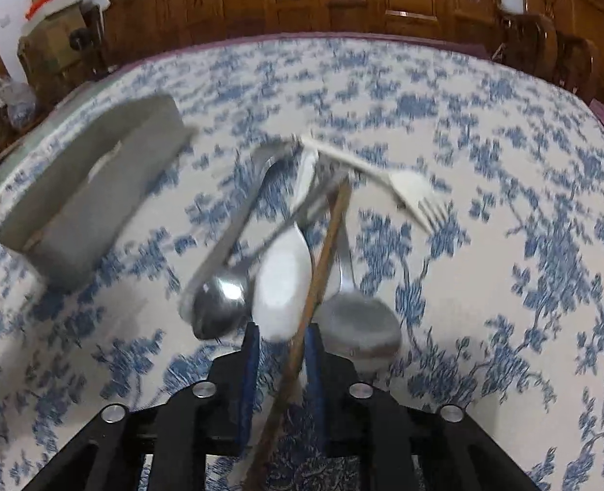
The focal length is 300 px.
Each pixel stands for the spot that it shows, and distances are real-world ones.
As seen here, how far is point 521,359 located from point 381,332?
0.282ft

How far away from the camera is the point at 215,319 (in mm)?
156

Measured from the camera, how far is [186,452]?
0.05 metres

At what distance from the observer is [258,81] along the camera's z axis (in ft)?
1.20

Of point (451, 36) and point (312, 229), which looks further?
point (451, 36)

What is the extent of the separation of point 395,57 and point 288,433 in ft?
1.64

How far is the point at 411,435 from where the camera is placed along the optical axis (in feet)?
0.20

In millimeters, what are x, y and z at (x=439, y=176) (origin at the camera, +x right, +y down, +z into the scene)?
(106, -53, 207)

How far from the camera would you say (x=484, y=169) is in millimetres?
210

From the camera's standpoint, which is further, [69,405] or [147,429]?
[69,405]

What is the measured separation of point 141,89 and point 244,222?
483 millimetres

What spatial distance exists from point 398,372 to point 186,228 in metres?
0.17

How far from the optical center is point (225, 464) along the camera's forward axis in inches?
4.24

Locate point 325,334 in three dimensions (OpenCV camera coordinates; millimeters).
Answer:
(11, 40, 130)

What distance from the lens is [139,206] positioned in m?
0.23

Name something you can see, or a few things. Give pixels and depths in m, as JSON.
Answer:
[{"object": "white plastic fork", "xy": [409, 188], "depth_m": 0.176}, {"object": "white spoon", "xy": [283, 282], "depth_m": 0.150}, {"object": "brown chopstick", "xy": [317, 282], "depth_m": 0.155}]

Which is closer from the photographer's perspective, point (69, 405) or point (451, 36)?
point (69, 405)

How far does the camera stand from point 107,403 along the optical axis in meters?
0.13
